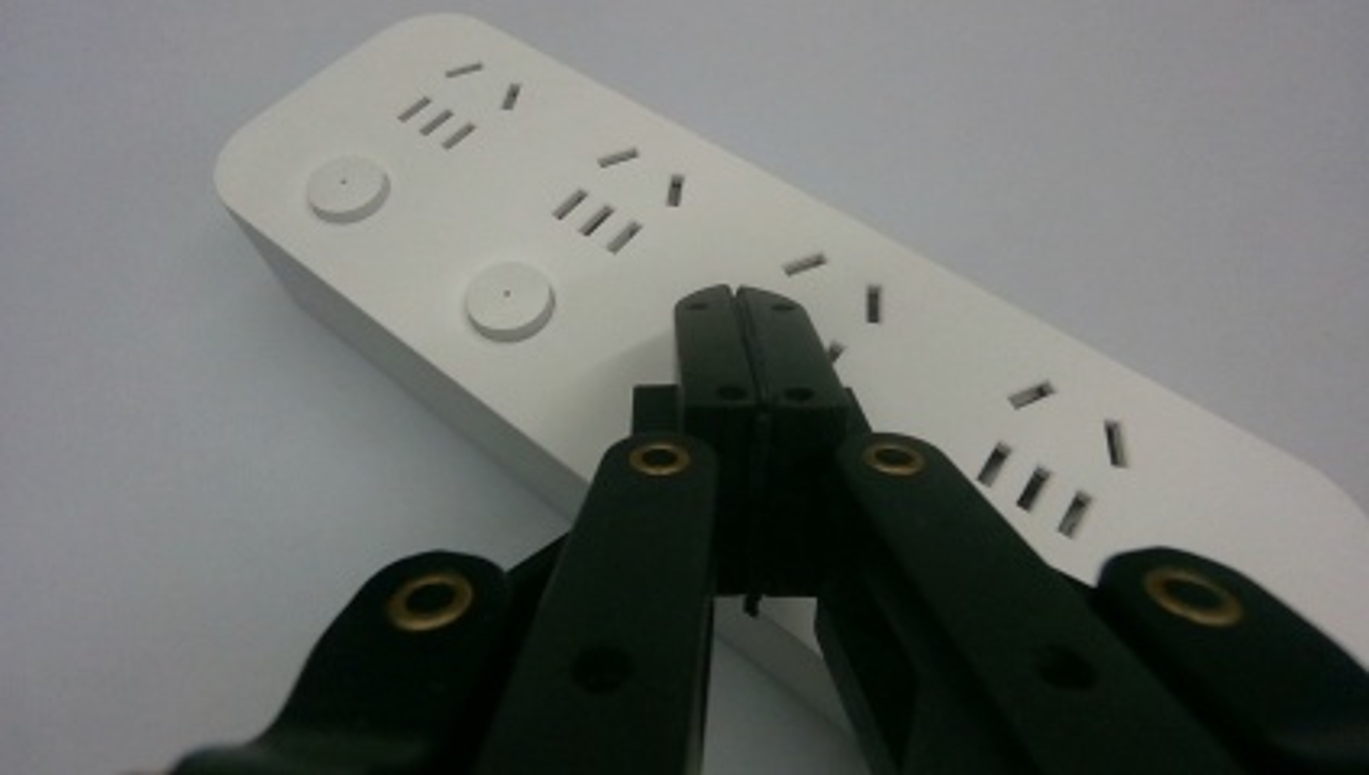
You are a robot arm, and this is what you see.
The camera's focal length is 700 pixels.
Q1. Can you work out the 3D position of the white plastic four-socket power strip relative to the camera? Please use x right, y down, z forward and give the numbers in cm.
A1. [-3.6, -3.2, 12.6]

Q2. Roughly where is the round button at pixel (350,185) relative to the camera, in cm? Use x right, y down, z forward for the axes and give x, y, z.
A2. [-6.0, -3.7, 12.7]

